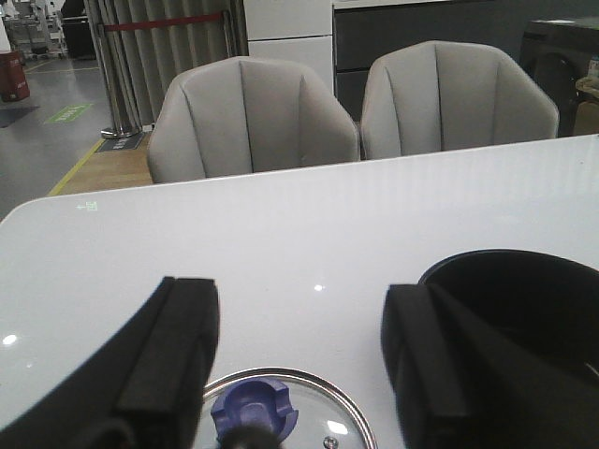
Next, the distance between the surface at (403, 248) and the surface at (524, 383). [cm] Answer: 53.9 cm
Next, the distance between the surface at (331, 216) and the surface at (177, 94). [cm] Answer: 56.1 cm
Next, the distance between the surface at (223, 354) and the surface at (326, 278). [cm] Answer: 15.8 cm
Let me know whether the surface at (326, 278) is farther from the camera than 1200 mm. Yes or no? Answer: No
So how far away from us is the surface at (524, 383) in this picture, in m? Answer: 0.070 m
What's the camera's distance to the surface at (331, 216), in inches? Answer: 27.3 in
